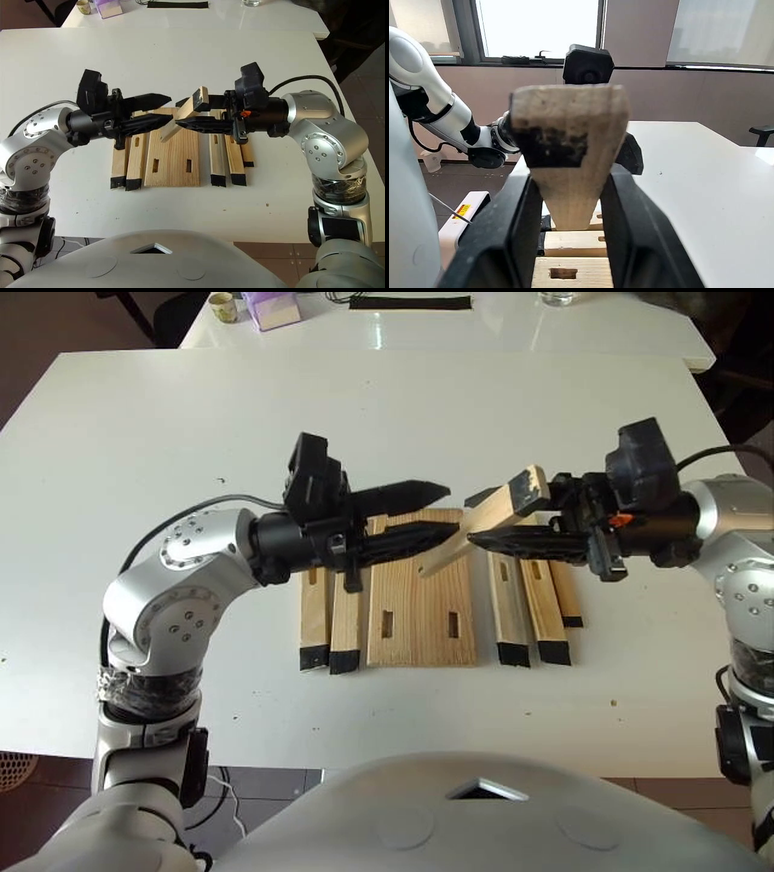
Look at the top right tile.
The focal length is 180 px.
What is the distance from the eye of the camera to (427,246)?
0.781 feet

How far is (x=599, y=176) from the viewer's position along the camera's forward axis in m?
0.072

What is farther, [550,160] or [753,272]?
[753,272]

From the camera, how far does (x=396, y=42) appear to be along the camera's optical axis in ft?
0.747

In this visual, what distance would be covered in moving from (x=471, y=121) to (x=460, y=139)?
4.1cm

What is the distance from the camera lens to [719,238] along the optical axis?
0.325 metres

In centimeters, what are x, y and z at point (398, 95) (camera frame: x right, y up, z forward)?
(-25.4, 8.3, 25.5)

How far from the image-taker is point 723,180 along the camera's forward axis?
47.7 cm

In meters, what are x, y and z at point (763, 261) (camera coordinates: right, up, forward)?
(0.297, -0.172, 0.284)

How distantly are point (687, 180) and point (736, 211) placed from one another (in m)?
0.117

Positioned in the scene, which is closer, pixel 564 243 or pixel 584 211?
pixel 584 211

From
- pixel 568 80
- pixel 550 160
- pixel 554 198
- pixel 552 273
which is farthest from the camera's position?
pixel 552 273

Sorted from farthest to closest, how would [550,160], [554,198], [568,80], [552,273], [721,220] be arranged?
[721,220] > [552,273] > [568,80] > [554,198] > [550,160]

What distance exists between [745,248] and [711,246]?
5.5cm

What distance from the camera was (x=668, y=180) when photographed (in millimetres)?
471

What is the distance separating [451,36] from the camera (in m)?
1.284

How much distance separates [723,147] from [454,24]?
1.734m

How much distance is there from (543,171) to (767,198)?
0.577m

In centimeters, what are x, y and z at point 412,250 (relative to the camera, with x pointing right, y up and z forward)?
(-19.6, -11.4, 21.2)

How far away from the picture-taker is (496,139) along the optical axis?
376mm

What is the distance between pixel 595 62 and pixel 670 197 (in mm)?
361

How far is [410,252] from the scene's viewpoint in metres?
0.209

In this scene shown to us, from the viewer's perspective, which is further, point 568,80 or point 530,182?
point 568,80
